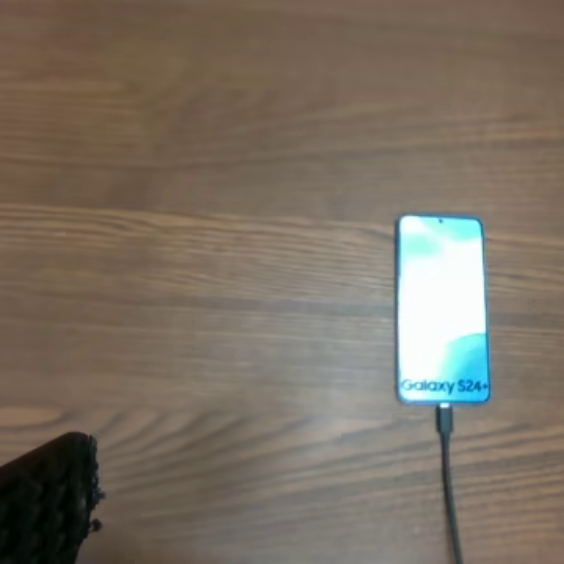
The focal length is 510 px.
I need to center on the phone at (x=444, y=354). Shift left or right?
In the photo, the phone at (x=444, y=354) is found to the right of the gripper.
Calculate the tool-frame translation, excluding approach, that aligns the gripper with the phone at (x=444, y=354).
Aligning the claw with the phone at (x=444, y=354) in the tool frame takes 82 mm right and 162 mm down.
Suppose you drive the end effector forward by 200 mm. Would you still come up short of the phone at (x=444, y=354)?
yes
